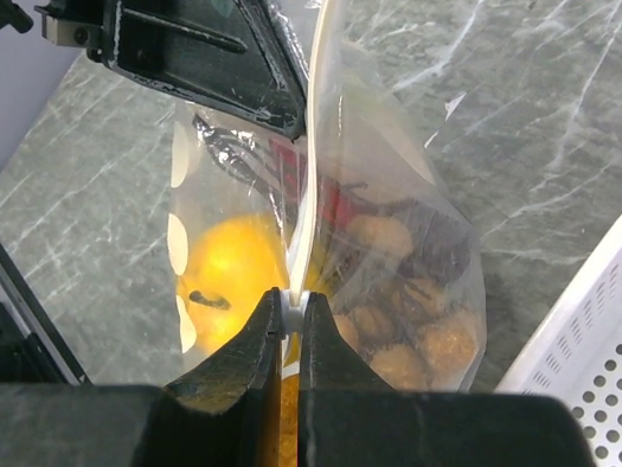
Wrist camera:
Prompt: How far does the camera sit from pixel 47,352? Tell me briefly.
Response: Looking through the camera, pixel 47,352 is about 20.3in away.

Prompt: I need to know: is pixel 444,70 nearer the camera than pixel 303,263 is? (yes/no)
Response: No

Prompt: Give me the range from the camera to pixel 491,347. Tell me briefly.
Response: The depth of pixel 491,347 is 12.6in.

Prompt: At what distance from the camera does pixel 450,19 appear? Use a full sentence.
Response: Relative to the camera, pixel 450,19 sits at a depth of 15.9in.

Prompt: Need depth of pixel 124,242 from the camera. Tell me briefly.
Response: The picture puts pixel 124,242 at a depth of 20.0in.

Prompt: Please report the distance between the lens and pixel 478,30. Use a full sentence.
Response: From where the picture was taken, pixel 478,30 is about 15.4in away.

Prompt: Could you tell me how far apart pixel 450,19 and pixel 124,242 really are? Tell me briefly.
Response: Going straight from pixel 450,19 to pixel 124,242 covers 15.4in.

